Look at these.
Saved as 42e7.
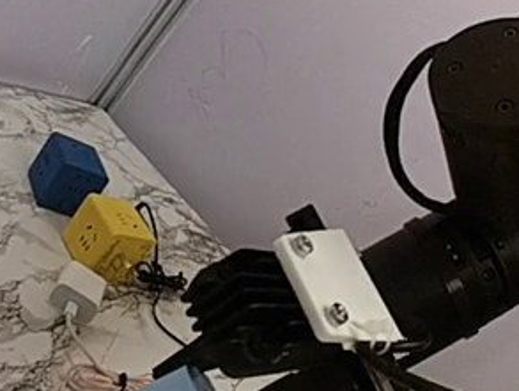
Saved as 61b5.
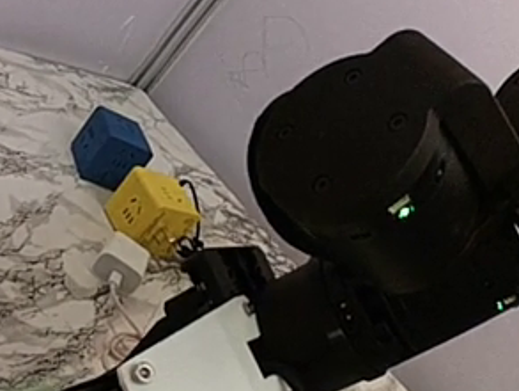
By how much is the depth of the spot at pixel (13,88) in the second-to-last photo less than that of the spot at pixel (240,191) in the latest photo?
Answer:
13.6 cm
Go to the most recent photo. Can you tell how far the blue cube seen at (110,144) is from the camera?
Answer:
59.0 cm
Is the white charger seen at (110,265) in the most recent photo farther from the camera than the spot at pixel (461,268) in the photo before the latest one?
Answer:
yes
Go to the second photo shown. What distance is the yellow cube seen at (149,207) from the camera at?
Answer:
54.6 cm
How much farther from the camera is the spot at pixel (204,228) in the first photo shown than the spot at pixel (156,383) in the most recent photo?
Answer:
65.7 cm
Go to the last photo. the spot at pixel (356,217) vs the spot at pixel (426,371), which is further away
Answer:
the spot at pixel (426,371)
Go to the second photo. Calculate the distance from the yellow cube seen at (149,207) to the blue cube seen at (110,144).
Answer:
9.0 cm
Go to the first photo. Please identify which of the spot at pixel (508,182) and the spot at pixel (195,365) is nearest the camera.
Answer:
the spot at pixel (508,182)
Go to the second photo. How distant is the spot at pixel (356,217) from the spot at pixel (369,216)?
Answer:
0.3 cm
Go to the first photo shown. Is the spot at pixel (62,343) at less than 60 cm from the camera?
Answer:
yes
